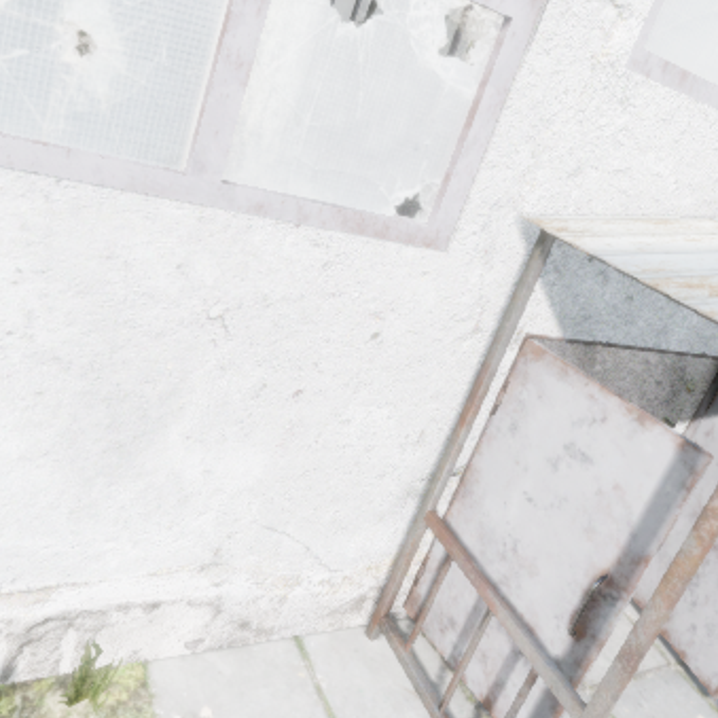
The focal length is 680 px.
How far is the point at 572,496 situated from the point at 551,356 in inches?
31.1

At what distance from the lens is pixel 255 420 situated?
3.53 m

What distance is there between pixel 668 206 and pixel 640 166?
434 millimetres

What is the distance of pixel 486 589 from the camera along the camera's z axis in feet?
12.8

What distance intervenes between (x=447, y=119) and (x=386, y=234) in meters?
22.7

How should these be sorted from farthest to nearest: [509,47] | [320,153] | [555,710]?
[320,153], [555,710], [509,47]

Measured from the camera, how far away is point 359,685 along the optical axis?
4459 mm

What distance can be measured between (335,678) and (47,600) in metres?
1.84

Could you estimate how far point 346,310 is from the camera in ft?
11.2

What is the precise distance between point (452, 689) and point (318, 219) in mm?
2806

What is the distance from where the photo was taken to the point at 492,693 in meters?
4.48

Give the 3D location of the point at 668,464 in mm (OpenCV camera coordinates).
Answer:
(1567, 510, 3579)

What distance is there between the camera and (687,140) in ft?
12.9

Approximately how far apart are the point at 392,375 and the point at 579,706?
1.77m

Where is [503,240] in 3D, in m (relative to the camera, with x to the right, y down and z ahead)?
(0.78, -0.67, 3.67)

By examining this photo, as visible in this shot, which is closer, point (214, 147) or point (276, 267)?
point (214, 147)

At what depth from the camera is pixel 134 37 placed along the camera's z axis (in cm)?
937

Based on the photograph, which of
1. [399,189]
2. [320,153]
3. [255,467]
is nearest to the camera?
[255,467]

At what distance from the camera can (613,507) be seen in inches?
150

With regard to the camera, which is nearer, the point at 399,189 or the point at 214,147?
the point at 214,147

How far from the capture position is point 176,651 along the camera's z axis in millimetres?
4160

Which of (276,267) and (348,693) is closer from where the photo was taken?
(276,267)

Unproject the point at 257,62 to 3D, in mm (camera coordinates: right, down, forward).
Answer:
(-1751, -5134, 11072)
